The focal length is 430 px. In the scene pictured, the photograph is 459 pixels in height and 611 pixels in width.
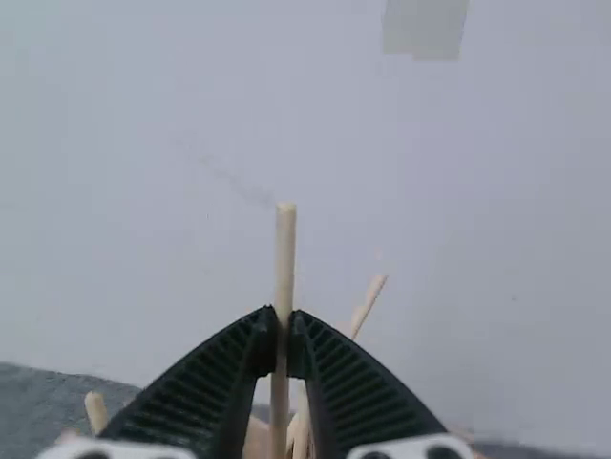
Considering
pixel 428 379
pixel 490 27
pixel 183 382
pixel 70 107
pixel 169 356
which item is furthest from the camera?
pixel 169 356

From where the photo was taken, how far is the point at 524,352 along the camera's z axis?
0.371 m

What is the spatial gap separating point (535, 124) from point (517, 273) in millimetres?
117

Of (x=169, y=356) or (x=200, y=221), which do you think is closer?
(x=200, y=221)

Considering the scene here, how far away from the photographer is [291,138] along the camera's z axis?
0.342m

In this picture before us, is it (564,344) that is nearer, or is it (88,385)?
(564,344)

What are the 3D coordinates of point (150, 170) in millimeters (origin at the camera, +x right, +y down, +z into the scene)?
(-141, -50, 369)

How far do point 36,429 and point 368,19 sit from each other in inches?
17.98

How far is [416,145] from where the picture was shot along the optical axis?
325 millimetres

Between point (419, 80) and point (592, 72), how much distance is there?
0.112 meters

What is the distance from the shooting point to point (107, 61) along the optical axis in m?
0.324

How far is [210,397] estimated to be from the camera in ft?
0.283

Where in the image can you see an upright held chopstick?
(284, 248)

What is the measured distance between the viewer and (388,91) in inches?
12.31

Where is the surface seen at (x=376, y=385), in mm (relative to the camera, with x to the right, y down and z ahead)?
(13, 32, 90)

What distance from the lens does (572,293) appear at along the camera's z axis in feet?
1.127

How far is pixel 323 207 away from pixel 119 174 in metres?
0.178

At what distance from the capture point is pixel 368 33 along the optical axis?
11.72 inches
